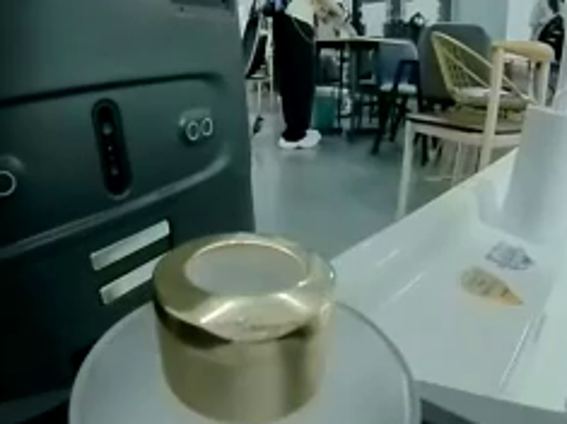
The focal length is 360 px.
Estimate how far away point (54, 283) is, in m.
0.30
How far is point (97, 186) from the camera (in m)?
0.32
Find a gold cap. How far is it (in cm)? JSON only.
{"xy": [240, 302], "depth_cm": 6.8}
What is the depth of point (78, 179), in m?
0.30
